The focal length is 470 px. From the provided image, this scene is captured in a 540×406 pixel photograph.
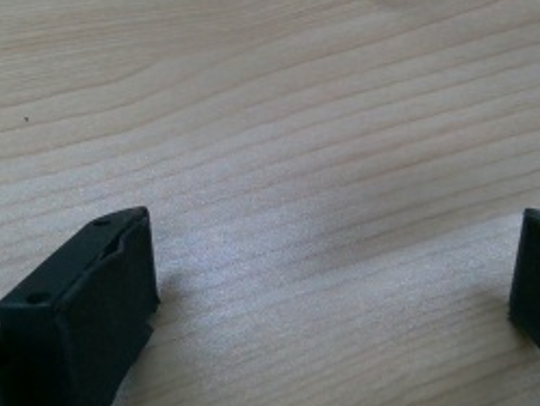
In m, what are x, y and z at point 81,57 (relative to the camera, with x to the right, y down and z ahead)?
(-0.056, -0.043, 0.141)

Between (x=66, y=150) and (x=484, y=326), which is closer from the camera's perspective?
(x=484, y=326)

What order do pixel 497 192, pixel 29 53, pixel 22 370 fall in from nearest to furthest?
1. pixel 22 370
2. pixel 497 192
3. pixel 29 53

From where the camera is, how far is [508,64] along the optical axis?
0.14m

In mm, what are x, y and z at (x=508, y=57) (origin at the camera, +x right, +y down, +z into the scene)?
(71, -43, 137)

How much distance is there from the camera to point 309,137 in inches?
4.89

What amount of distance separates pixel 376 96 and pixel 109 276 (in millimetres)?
89

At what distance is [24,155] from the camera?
0.406 ft

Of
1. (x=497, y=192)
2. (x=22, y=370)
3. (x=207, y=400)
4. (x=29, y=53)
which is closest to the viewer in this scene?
(x=22, y=370)

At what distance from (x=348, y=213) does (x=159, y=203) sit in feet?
0.15

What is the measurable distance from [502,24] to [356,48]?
1.86 inches

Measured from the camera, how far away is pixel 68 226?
0.11 metres

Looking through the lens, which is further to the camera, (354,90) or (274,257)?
(354,90)

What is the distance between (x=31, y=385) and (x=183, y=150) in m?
0.07

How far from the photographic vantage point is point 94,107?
13.1cm

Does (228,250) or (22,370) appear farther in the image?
(228,250)

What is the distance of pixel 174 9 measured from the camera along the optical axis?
0.15m

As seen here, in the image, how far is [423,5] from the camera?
14.8cm

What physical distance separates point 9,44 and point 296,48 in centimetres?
8.6

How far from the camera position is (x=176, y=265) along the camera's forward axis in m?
0.11

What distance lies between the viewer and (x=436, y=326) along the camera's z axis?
9.9cm

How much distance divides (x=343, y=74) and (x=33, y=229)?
91 mm

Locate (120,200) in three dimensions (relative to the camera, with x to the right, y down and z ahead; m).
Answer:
(-0.037, -0.001, 0.117)
